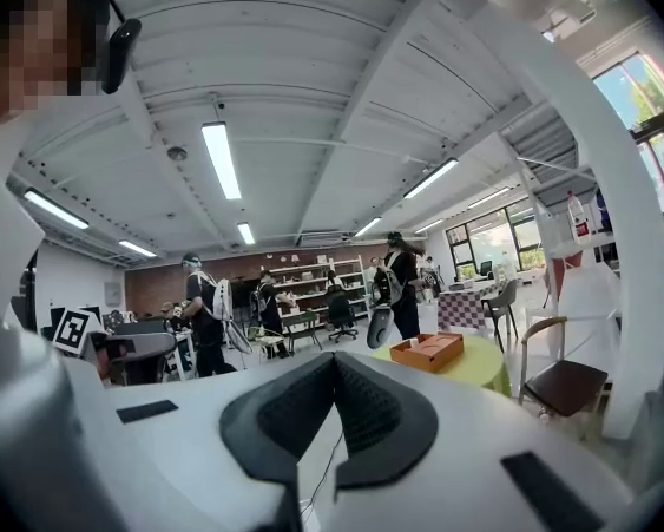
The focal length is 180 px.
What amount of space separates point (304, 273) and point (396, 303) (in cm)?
383.5

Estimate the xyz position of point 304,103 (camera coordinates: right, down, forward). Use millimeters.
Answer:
(-286, -1688, 1458)

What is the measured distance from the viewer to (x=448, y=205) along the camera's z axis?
4443mm

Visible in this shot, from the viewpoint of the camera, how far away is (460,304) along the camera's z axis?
1.866m

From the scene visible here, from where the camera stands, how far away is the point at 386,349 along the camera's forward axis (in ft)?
3.077

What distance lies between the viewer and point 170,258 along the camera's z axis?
455.3 centimetres

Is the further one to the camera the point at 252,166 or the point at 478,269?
the point at 478,269

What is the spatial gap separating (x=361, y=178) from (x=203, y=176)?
2639 mm

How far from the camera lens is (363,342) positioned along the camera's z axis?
324.1cm

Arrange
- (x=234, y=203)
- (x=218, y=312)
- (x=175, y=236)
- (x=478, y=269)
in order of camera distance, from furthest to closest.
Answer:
(x=478, y=269)
(x=175, y=236)
(x=234, y=203)
(x=218, y=312)

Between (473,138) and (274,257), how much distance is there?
217.21 inches

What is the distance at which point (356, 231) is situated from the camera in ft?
17.379

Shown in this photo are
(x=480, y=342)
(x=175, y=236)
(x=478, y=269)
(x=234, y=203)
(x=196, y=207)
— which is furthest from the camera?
(x=478, y=269)

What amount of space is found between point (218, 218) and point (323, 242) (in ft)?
10.279

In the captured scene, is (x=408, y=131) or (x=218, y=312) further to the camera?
(x=408, y=131)

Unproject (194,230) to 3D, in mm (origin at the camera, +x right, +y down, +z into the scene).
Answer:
(-3346, -857, 3667)

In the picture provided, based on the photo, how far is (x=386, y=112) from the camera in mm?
1688

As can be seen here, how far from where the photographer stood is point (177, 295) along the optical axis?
448.9cm

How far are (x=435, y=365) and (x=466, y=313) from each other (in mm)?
1686

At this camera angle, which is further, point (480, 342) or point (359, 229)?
point (359, 229)

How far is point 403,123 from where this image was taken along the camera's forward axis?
185.8 cm

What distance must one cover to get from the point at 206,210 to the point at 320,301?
3851 mm

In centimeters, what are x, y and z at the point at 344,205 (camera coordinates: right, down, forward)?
(31.1, -145.1, 416.0)
